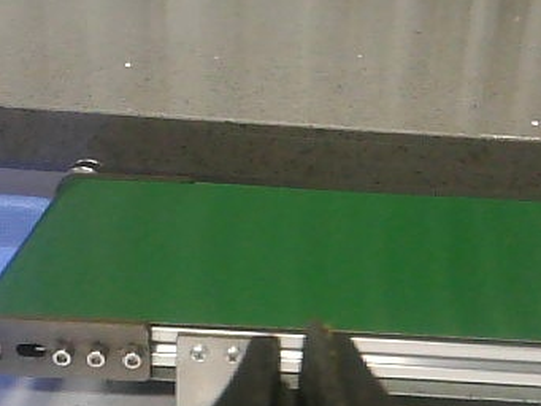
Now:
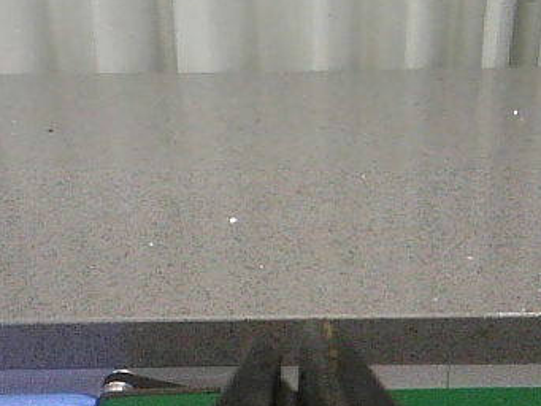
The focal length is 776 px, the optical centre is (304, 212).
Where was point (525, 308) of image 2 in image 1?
[520, 134]
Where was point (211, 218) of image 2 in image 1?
[193, 54]
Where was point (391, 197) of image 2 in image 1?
[382, 56]
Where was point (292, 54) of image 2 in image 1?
out of view
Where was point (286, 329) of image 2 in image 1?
[268, 135]
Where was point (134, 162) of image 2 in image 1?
[113, 14]
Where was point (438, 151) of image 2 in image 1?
[432, 32]
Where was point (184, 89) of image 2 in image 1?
out of view
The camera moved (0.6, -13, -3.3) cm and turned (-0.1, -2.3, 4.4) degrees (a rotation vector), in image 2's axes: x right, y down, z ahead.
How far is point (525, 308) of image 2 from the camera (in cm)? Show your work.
Same point in image 1: (520, 134)
Lens distortion: small
Without the rotation = (520, 134) rotated by (0.1, 2.3, -4.4) degrees = (547, 114)
Disparity in y = 114 − 308 = -194 px
Pixels from centre = 114 − 212 = -98 px
Depth = (focal length × move down − pixels from centre × move ahead) / disparity = (776 × (-13) − (-98) × (-3.3)) / (-194) = (-10088 − 323.4) / (-194) = -10411.4 / (-194) = 53.7 cm
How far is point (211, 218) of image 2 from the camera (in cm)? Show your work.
Same point in image 1: (193, 54)
Lens distortion: small
Without the rotation = (193, 54) rotated by (0.1, 2.3, -4.4) degrees = (213, 61)
Disparity in y = 61 − 218 = -157 px
Pixels from centre = 61 − 212 = -151 px
Depth = (focal length × move down − pixels from centre × move ahead) / disparity = (776 × (-13) − (-151) × (-3.3)) / (-157) = (-10088 − 498.3) / (-157) = -10586.3 / (-157) = 67.4 cm
